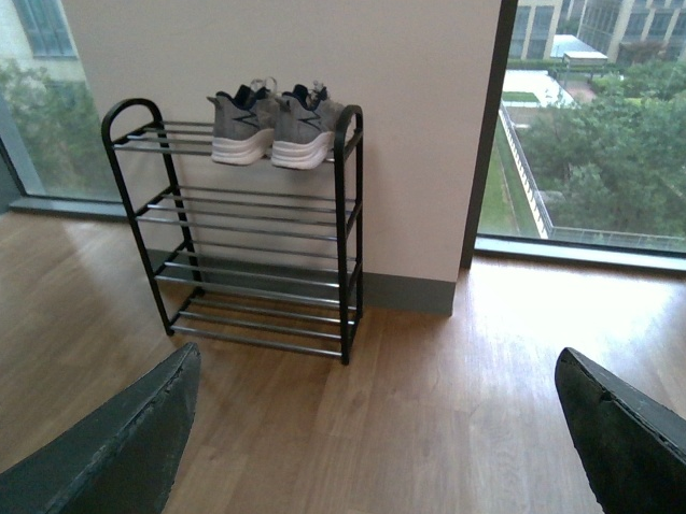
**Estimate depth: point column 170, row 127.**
944 millimetres

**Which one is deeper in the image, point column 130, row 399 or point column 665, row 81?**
point column 665, row 81

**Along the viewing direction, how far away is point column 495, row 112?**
936 millimetres

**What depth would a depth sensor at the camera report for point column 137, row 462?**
74 millimetres

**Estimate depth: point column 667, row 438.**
70 millimetres

